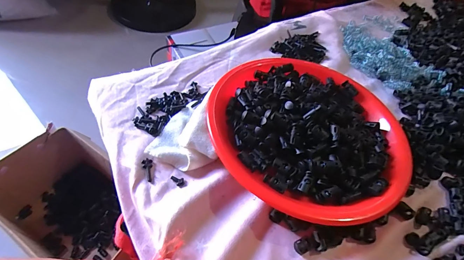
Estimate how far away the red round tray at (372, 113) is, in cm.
35.6
